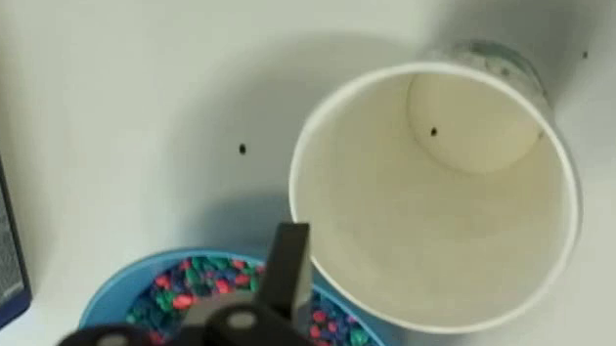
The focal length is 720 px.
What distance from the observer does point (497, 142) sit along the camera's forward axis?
0.302 m

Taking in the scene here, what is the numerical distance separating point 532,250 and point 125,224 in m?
0.240

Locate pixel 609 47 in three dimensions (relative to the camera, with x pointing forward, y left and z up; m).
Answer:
(0.282, -0.122, 0.051)

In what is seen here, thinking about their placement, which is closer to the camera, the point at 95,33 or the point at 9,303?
the point at 95,33

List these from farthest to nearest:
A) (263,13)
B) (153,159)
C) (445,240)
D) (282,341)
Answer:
(153,159), (263,13), (445,240), (282,341)

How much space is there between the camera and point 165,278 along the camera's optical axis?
0.348 meters

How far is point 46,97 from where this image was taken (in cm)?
38.3

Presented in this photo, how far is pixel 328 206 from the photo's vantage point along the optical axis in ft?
0.783

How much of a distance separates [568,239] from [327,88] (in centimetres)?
15.6

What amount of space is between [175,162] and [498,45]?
0.172 metres

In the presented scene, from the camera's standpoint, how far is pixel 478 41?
0.296 metres

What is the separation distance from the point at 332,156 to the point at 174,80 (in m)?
0.140

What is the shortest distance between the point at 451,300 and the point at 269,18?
0.159 meters

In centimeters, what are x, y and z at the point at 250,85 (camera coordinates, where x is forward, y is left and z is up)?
(34.1, 2.6, 4.1)

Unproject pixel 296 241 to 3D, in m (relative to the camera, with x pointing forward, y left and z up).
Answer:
(0.146, 0.002, -0.014)

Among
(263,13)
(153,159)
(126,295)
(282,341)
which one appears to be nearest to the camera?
(282,341)

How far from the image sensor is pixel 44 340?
450 millimetres

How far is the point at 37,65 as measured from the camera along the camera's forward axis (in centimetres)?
37.7

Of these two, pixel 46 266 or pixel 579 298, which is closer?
pixel 579 298

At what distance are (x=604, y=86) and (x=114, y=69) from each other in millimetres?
230

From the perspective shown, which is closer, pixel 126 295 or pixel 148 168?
pixel 126 295

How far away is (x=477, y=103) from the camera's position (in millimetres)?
299

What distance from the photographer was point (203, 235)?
38.3 cm
